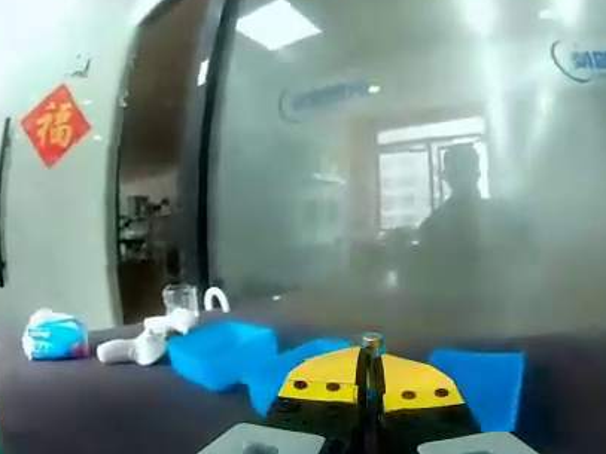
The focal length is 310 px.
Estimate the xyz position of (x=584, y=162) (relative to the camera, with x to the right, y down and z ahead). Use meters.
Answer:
(0.481, -0.107, 0.378)

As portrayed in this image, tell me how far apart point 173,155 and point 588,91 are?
136.2cm

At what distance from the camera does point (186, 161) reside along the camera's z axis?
0.937 m

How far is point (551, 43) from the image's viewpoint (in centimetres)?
38.6

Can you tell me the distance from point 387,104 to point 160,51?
1367mm

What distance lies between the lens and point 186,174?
0.935 metres

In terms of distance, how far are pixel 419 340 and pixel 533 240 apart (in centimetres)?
28.9

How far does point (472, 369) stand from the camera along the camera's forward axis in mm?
323

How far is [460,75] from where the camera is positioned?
50.6 cm

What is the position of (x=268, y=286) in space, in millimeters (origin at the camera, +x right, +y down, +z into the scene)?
(-92, 154, 813)

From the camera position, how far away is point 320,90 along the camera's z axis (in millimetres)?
699

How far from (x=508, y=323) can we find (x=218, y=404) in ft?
1.657

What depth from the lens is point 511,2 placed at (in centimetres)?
41.9

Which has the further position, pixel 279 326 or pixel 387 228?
pixel 279 326

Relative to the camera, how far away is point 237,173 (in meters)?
0.870

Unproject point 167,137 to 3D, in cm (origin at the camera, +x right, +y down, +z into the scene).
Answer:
(-60.5, -36.4, 124.5)

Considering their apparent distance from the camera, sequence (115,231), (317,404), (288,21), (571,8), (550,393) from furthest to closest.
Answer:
1. (115,231)
2. (288,21)
3. (571,8)
4. (550,393)
5. (317,404)

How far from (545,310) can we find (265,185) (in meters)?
0.694

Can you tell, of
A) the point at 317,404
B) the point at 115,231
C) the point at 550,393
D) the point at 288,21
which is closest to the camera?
the point at 317,404

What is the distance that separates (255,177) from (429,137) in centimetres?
46.0

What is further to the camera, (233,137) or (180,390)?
(233,137)

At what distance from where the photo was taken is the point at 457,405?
66 mm

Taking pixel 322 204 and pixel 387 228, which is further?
pixel 322 204
